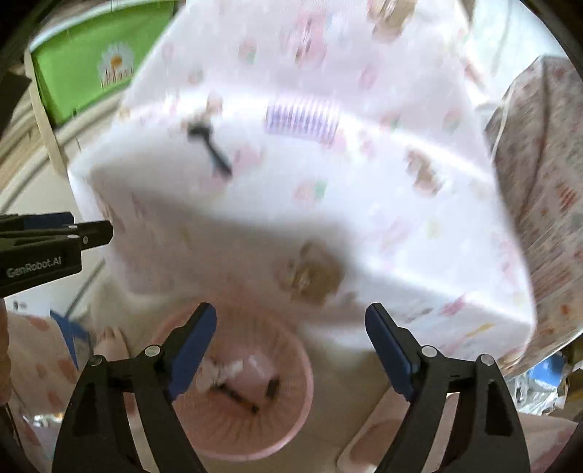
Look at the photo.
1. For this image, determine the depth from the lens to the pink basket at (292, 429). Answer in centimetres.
21.5
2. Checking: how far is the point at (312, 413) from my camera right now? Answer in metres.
0.391
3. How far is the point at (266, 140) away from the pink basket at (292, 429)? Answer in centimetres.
33.6
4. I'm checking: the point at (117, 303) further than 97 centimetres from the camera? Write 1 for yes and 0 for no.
0
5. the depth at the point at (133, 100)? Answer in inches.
9.0
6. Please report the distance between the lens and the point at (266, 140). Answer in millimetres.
194
